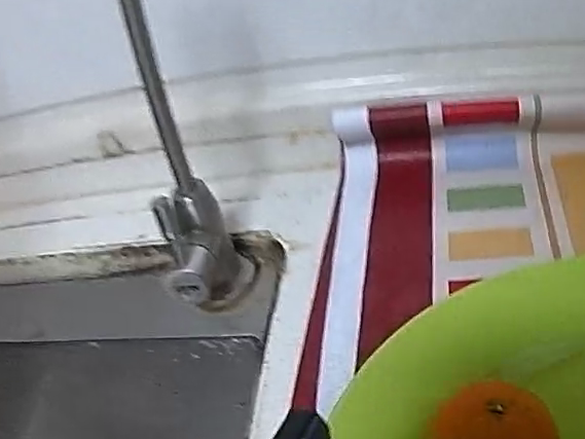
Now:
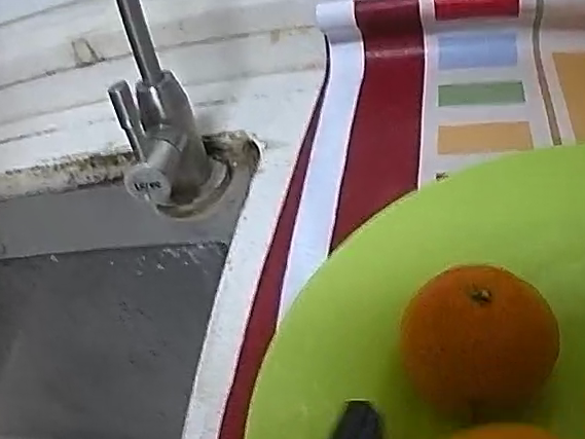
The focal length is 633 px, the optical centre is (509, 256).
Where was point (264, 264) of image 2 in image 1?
[299, 366]
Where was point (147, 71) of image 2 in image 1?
[181, 180]
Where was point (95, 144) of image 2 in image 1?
[126, 235]
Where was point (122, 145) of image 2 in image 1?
[155, 239]
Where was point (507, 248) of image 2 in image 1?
[513, 354]
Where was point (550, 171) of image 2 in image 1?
[550, 283]
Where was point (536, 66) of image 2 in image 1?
[535, 170]
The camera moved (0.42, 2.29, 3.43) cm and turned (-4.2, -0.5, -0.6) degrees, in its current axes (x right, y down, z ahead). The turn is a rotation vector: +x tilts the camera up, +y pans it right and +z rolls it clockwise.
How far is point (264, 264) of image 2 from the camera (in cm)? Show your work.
Match in image 1: (299, 366)
Lens distortion: too large to triangulate
Depth ≈ 22.0 cm
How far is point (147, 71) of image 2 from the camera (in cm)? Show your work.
Match in image 1: (181, 180)
Lens distortion: too large to triangulate
Depth ≈ 22.6 cm
